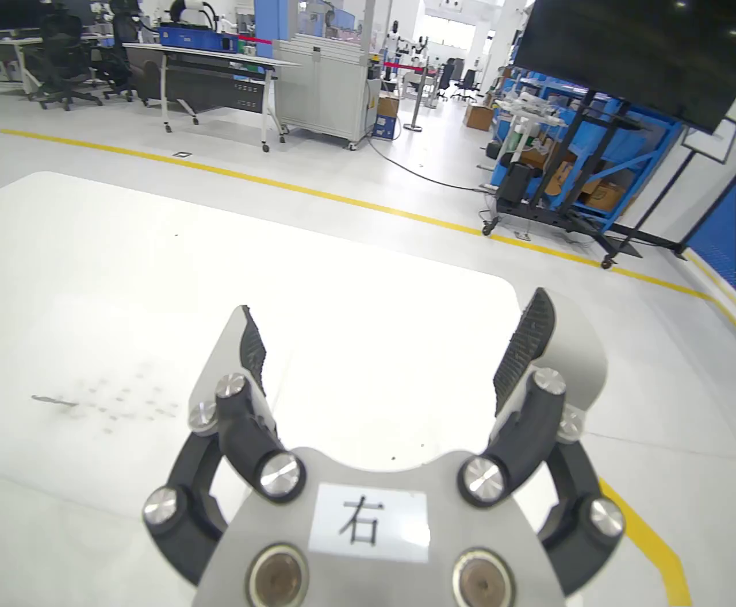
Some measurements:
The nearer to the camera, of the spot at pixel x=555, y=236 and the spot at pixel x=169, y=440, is the spot at pixel x=169, y=440.
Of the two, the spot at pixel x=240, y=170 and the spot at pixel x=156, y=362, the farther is the spot at pixel x=240, y=170.
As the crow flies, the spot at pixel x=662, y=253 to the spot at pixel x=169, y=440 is 303.5 cm.
